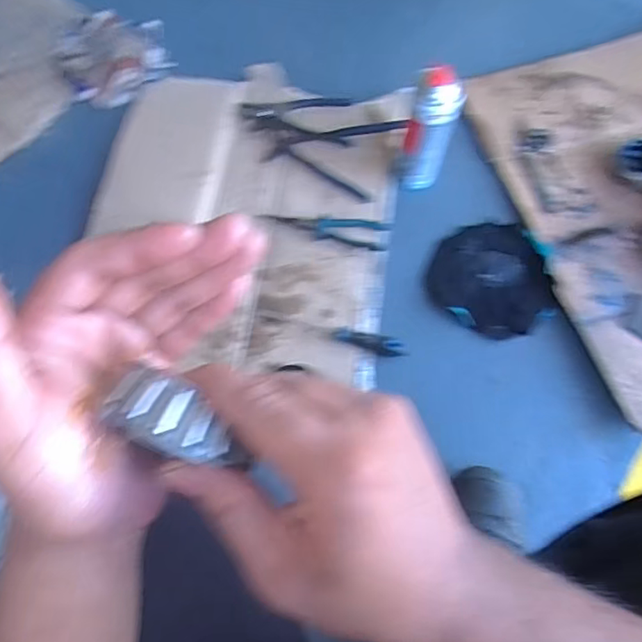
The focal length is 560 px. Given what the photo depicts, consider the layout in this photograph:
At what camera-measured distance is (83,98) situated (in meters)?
1.003

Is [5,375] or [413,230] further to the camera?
[413,230]

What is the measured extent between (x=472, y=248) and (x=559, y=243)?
0.137 m

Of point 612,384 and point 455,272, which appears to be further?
point 455,272

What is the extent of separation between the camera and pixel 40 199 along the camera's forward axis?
899 mm

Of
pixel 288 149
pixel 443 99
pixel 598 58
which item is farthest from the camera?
pixel 598 58

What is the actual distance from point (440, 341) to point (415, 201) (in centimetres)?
24.6

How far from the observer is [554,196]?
0.916 metres

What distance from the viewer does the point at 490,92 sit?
101.2 cm

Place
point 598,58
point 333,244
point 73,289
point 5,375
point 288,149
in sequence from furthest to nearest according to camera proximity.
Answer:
point 598,58 > point 288,149 > point 333,244 > point 73,289 > point 5,375

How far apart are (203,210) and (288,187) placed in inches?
5.67

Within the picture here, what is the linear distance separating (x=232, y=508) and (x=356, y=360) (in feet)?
1.994

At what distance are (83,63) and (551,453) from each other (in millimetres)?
1023

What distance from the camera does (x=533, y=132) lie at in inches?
37.60

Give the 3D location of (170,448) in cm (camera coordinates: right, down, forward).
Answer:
(-5.6, 4.7, 20.5)

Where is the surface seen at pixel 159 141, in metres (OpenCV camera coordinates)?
(-0.276, -0.307, 0.950)

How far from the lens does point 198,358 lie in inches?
31.53

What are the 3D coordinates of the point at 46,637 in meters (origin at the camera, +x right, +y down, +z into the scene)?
(-0.108, 0.124, 0.218)

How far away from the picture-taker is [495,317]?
0.830 metres

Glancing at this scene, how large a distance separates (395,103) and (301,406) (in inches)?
34.80

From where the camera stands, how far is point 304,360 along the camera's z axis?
80.8 centimetres

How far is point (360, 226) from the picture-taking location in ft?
2.906
